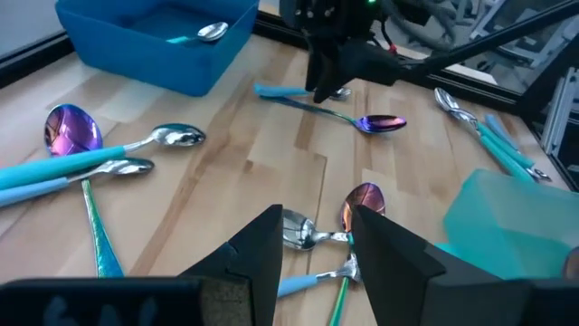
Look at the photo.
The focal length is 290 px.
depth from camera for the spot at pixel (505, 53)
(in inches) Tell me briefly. The spot at pixel (505, 53) sits 87 in from the camera.
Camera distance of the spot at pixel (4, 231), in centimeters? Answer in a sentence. The spot at pixel (4, 231) lies at roughly 21 cm from the camera.
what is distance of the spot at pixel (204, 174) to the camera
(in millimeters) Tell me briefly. The spot at pixel (204, 174) sits 293 mm from the camera.
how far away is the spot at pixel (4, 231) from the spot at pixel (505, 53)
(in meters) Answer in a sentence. The estimated distance from the spot at pixel (4, 231) to the spot at pixel (505, 53) is 2.86 m.
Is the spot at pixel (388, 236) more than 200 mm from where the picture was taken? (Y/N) N
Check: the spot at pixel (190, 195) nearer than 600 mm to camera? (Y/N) Y
